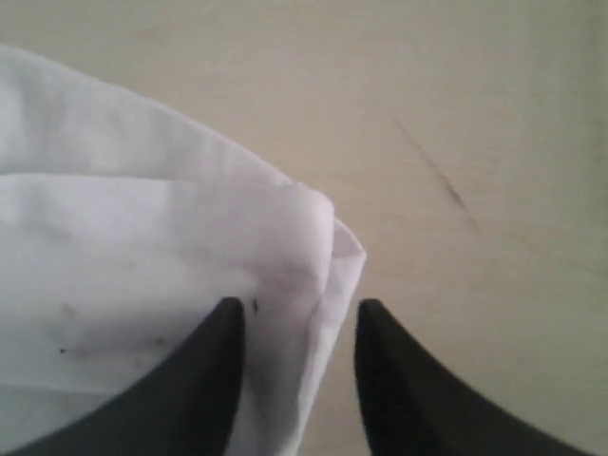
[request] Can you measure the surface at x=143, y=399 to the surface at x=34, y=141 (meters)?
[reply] 0.114 m.
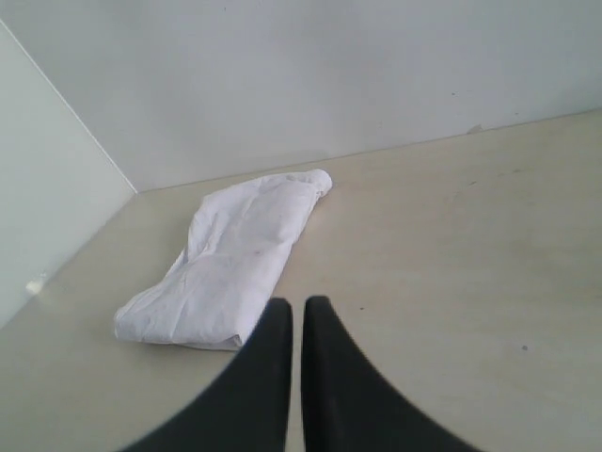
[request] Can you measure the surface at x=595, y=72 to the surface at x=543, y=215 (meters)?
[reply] 0.204 m.
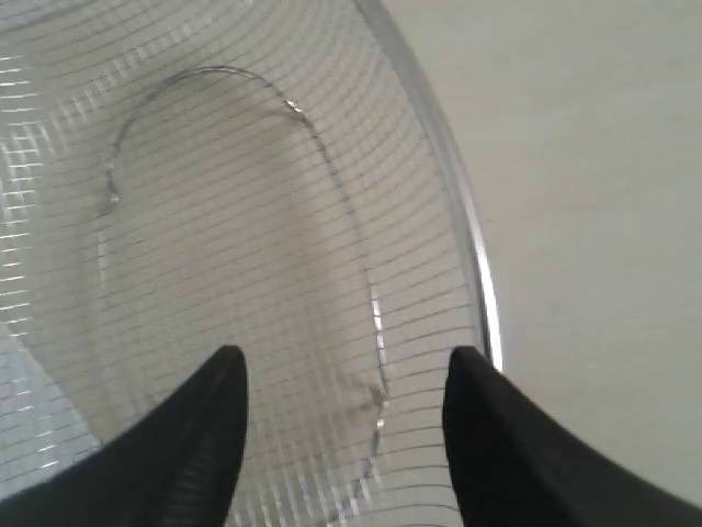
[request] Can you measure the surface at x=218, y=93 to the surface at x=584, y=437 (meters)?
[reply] 0.213 m.
